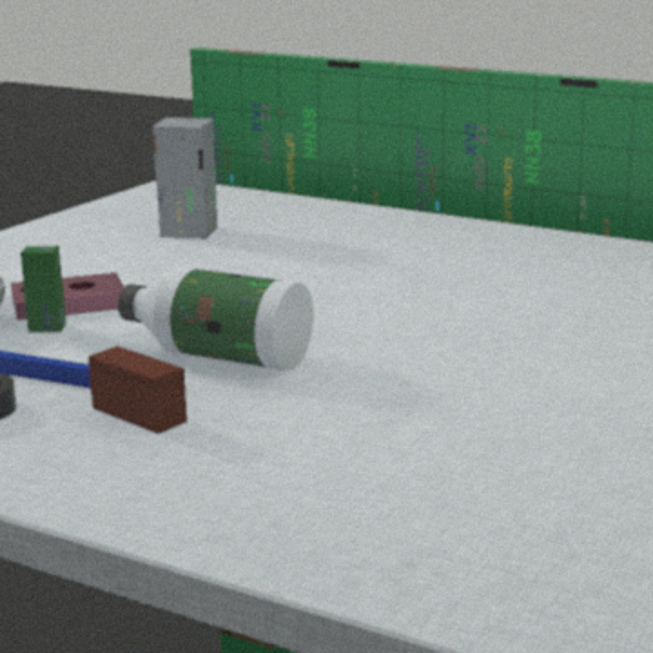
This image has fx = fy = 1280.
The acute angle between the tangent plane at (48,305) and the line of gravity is 1 deg.
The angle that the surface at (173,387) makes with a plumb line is 0 deg.
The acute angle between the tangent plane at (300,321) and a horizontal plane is 90 deg.
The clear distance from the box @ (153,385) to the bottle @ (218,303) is 68 mm.
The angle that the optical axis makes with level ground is 20 deg.
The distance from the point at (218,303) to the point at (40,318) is 183 mm.
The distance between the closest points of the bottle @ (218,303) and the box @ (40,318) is 65 mm.
